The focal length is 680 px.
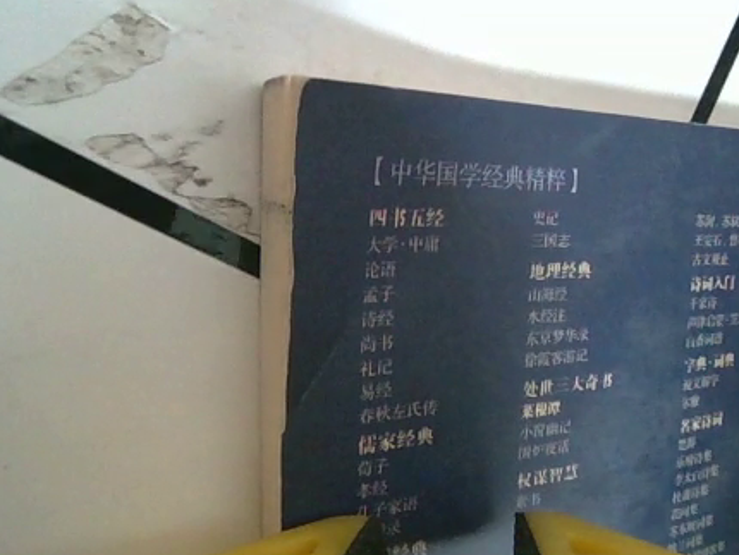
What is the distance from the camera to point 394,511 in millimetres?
93

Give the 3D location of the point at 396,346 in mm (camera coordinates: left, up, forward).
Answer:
(-4, -9, 89)

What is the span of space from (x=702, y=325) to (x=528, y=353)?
1.46 inches

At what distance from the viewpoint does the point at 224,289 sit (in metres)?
0.086

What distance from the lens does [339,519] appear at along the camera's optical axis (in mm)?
85

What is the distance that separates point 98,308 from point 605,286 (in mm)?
70

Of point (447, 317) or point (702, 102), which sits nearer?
point (447, 317)

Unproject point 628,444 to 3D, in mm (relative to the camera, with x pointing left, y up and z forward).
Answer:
(-43, -28, 109)

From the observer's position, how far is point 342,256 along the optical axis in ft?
0.275

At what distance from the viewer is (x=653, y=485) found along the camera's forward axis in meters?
0.113

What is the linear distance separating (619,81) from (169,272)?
7.4cm

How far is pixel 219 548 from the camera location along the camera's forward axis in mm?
91

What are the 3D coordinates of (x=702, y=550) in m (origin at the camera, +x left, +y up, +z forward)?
(-0.062, -0.051, 0.121)

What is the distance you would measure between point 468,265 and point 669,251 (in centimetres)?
3.8

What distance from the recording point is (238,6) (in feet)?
0.271

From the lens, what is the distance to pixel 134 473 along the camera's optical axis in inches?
3.36

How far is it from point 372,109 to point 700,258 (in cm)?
6.3

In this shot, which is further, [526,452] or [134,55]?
[526,452]

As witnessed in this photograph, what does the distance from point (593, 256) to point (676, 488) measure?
49mm

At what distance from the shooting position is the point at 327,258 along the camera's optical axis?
0.273ft

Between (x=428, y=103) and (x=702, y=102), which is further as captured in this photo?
(x=702, y=102)
